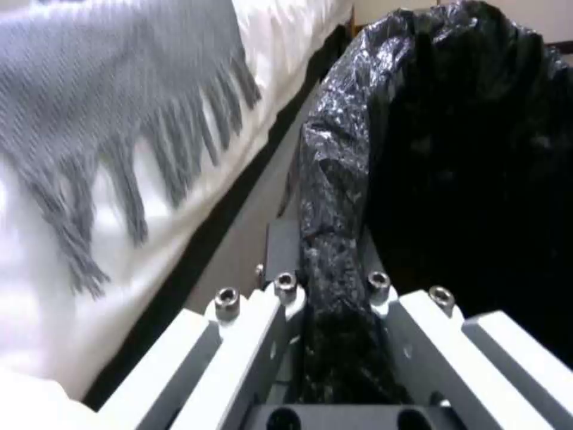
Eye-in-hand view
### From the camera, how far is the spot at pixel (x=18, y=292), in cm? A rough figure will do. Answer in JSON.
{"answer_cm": 23}

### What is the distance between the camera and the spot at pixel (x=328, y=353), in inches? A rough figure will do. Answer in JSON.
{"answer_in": 4}

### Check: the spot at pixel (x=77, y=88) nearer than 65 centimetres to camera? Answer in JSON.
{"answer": true}

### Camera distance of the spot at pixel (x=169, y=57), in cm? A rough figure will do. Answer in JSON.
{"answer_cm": 40}

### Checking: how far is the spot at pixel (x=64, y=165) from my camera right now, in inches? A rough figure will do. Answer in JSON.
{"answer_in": 11}

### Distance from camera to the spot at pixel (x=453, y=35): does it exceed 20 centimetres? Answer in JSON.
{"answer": false}

